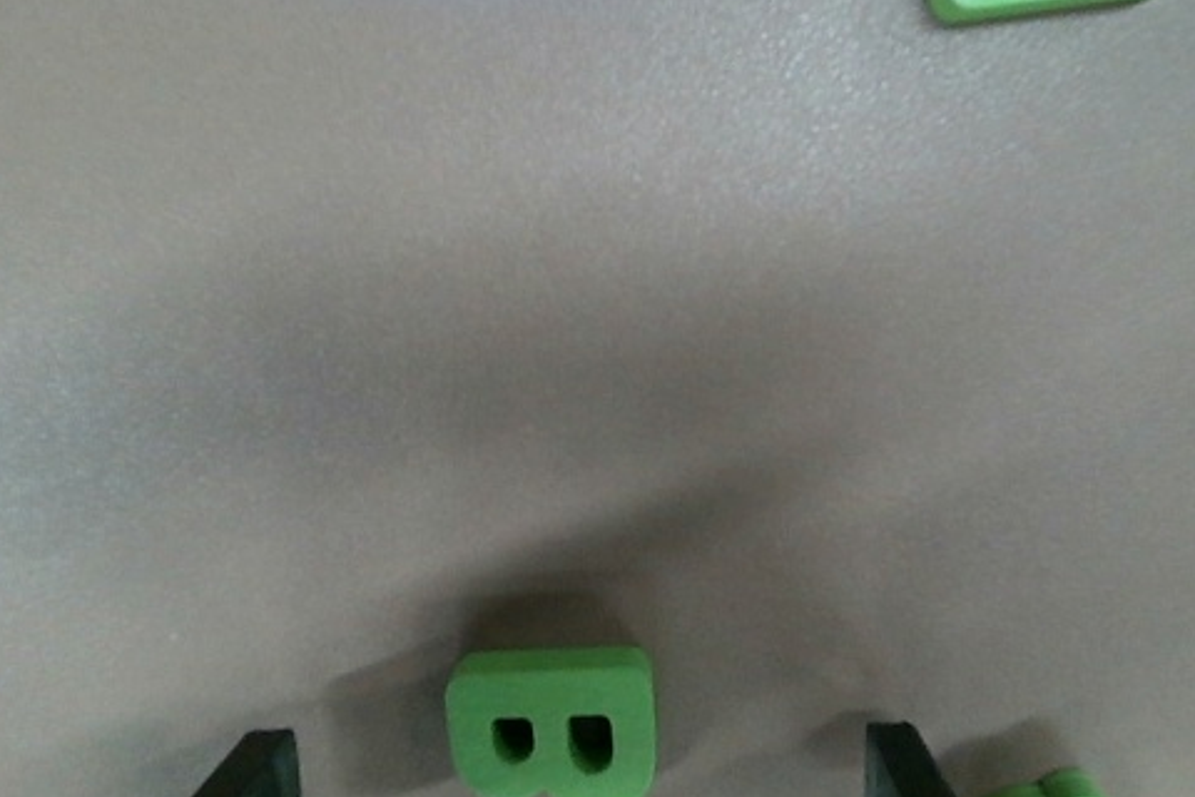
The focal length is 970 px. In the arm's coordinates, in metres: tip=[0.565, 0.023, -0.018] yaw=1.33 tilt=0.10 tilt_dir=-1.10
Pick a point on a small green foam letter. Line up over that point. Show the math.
Small green foam letter: pixel (556, 723)
Going straight down, the gripper lands at: (583, 743)
Offset right in the image ≈ -0.002 m
Offset up in the image ≈ 0.015 m
Image right, in the arm's axes = (cos(yaw), sin(yaw)) = (cos(1.33), sin(1.33)) = (0.238, 0.971)
Image up, in the arm's axes = (-sin(yaw), cos(yaw)) = (-0.971, 0.238)
Move = offset right * image right + offset up * image up = -0.002 * (0.238, 0.971) + 0.015 * (-0.971, 0.238) = (-0.015, 0.002) m
Goal = tip + move = (0.565, 0.023) + (-0.015, 0.002) = (0.550, 0.025) m
Distance to move = sqrt((-0.015)^2 + 0.002^2) = 0.015 m
Lined up to begin with (within 0.02 m)? 0.015 < 0.02, so yes
